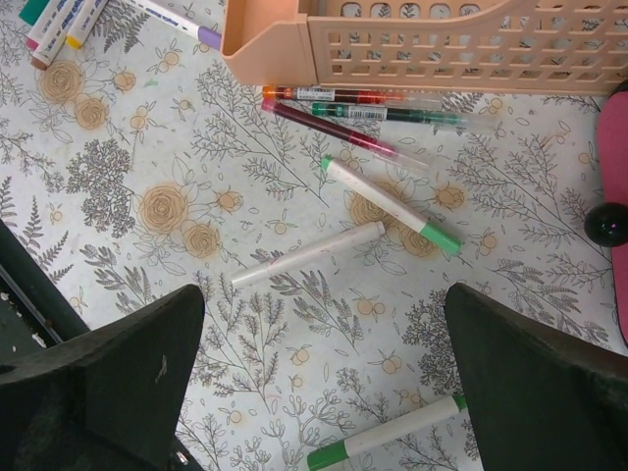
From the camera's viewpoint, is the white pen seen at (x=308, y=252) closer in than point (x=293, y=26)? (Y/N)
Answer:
N.
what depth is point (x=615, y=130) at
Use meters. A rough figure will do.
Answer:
~0.28 m.
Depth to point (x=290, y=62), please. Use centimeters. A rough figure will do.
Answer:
~31 cm.
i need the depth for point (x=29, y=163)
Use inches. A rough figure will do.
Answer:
~14 in.
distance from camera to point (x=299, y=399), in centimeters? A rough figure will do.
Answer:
~32 cm.
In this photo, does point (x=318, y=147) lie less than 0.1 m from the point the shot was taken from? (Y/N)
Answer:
N.
